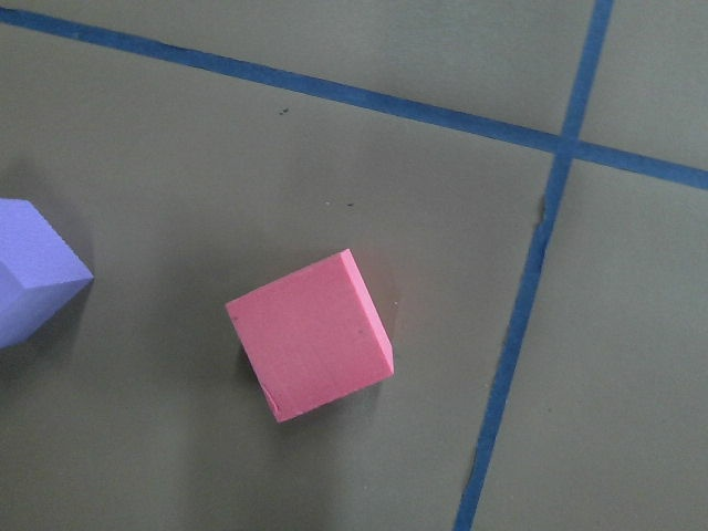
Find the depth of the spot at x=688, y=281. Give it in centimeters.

About 28.5 cm

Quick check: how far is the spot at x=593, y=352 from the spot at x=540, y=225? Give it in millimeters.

About 78 mm

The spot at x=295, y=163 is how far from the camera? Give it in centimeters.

About 29.4 cm

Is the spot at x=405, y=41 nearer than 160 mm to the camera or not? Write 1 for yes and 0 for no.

0

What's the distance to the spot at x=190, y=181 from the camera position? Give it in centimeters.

About 29.8 cm

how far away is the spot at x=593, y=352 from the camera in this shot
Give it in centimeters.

About 29.0 cm

